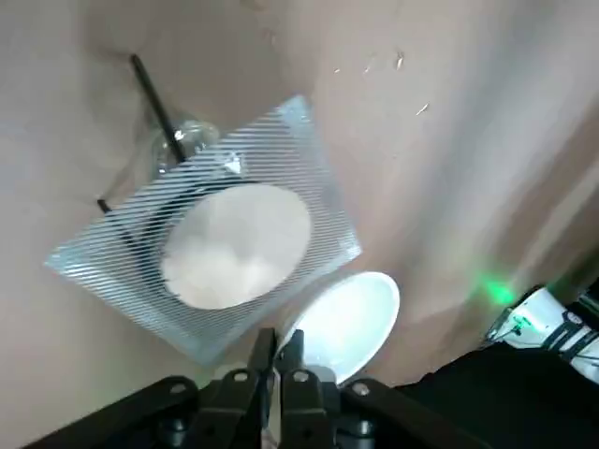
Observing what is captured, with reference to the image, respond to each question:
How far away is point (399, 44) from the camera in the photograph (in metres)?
0.324

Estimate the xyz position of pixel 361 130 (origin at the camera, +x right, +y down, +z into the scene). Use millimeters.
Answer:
(61, -99, 363)

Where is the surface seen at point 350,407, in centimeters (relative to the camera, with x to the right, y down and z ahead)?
(1.4, 4.9, 10.0)

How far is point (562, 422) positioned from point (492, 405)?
0.569ft

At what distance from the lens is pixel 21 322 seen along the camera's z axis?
30.3 cm

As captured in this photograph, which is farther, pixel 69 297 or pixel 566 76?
pixel 566 76

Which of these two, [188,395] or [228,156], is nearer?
[188,395]

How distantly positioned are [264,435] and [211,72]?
0.232m

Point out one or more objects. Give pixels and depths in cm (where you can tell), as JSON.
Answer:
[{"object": "white crucible", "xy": [345, 323], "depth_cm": 16.8}, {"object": "thin black stand legs", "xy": [153, 94], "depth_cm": 24.0}, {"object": "mesh plate", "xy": [281, 160]}]

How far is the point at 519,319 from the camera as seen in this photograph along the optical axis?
106.0cm

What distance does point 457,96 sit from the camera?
402mm

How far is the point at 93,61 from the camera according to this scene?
22.2 centimetres

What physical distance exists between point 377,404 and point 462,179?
479 millimetres

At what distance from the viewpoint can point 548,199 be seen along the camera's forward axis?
0.713m

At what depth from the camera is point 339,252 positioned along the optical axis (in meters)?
0.235

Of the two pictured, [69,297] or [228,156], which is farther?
[69,297]

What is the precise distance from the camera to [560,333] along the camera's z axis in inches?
39.28

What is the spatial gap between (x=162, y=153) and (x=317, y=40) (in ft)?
0.493
